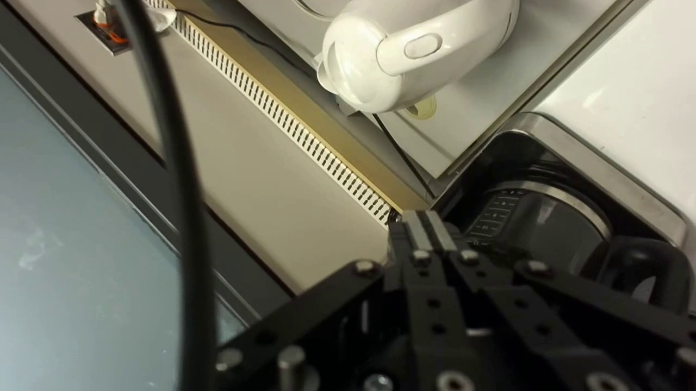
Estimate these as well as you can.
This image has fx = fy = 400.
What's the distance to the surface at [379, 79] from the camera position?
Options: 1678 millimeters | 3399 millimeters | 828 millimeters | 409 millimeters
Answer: 409 millimeters
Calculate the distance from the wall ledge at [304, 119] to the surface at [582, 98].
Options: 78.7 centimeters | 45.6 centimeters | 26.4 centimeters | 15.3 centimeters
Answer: 45.6 centimeters
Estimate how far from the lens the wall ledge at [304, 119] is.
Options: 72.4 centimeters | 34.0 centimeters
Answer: 72.4 centimeters
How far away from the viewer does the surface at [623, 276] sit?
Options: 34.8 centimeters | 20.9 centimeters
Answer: 34.8 centimeters
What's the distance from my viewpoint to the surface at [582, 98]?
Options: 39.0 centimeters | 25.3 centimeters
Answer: 39.0 centimeters
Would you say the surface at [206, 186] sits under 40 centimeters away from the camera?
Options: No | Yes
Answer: No
